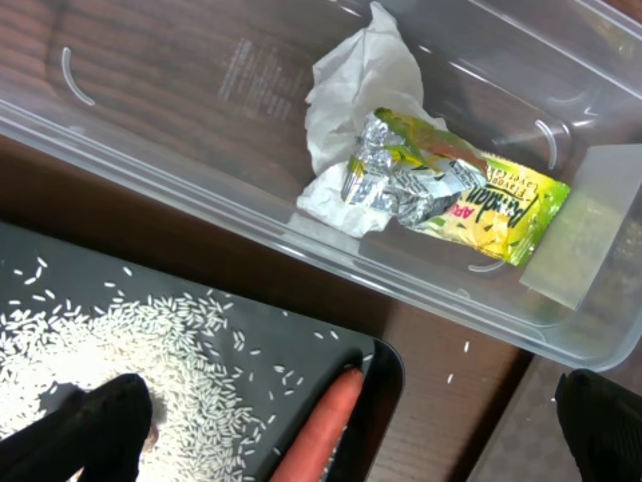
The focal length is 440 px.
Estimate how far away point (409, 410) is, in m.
0.286
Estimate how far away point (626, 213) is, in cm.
21.4
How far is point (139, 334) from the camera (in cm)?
25.5
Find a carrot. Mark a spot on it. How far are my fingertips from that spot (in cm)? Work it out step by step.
Where the fingertips would meet: at (350, 395), depth ~ 9.5 cm
Carrot: at (305, 461), depth ~ 25.4 cm
Ahead = object depth - fingertip depth = 25.4 - 9.5 = 15.9 cm
Right of the fingertips ~ -2.8 cm
Down from the fingertips ~ 9.5 cm
Straight-line distance = sqrt(ahead**2 + right**2 + down**2) = sqrt(15.9**2 + (-2.8)**2 + 9.5**2) = 18.7 cm
